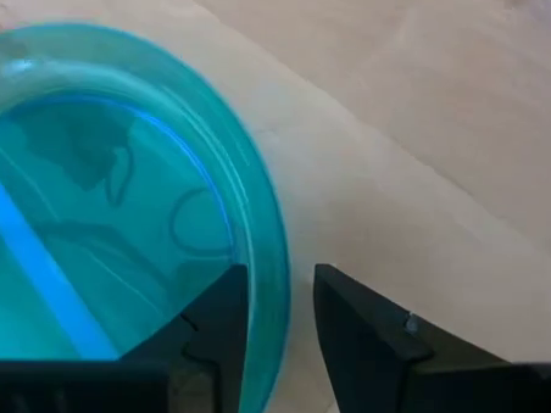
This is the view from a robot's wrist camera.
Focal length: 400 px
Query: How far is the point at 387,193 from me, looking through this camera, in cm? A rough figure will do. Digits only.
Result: 12
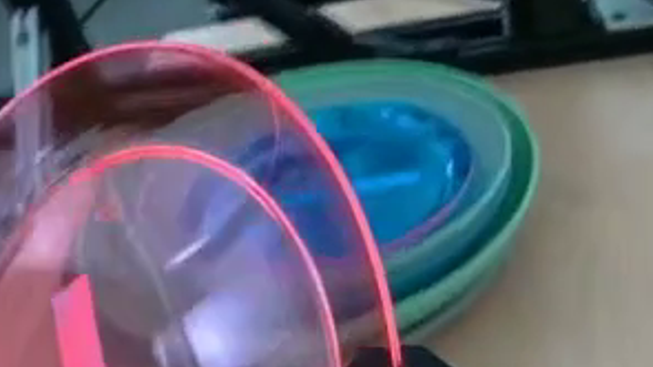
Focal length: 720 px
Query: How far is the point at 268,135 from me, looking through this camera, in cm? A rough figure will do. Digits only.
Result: 14
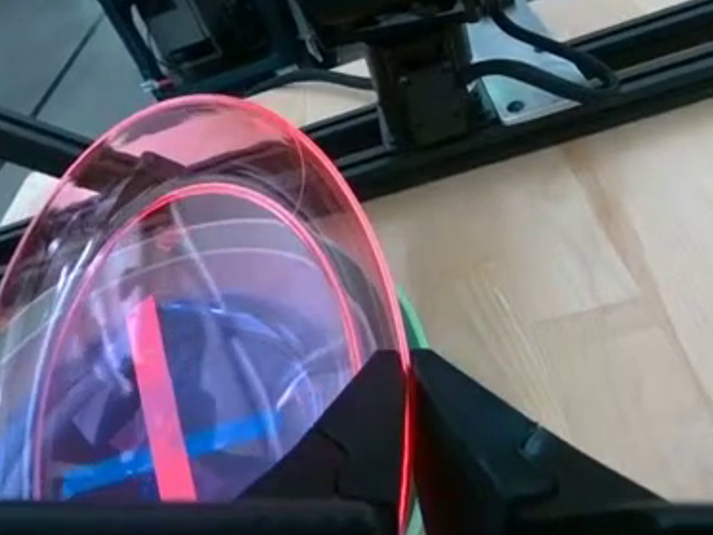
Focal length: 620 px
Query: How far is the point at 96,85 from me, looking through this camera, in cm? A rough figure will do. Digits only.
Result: 315
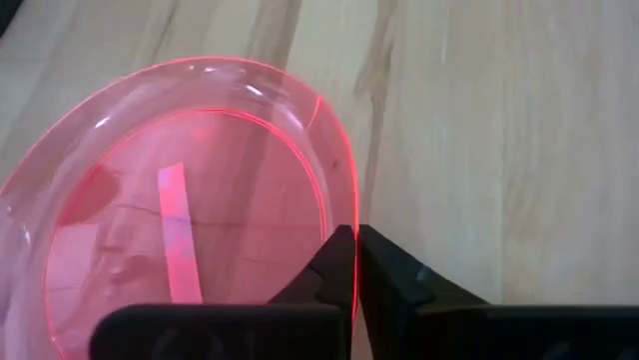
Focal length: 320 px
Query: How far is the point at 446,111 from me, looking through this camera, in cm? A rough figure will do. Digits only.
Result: 13
